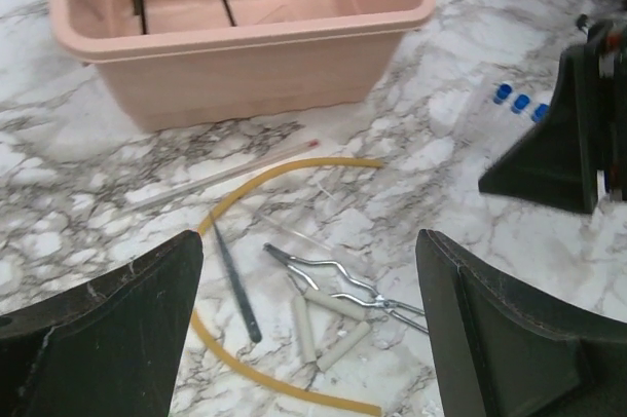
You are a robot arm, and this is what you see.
**Distance the end effector must still advance to come level with the curved tan rubber tube at pixel (263, 379)?
[1] 60 millimetres
[2] 130 millimetres
[3] 27 millimetres**
[3]

**Ignoring left-right and up-down, how far ahead of the fingers along the approach axis is the blue cap at pixel (520, 102)?
[1] 147 millimetres
[2] 400 millimetres
[3] 243 millimetres**
[3]

**Is the blue cap at pixel (520, 102) to your left, gripper-wise?
[1] Yes
[2] No**
[2]

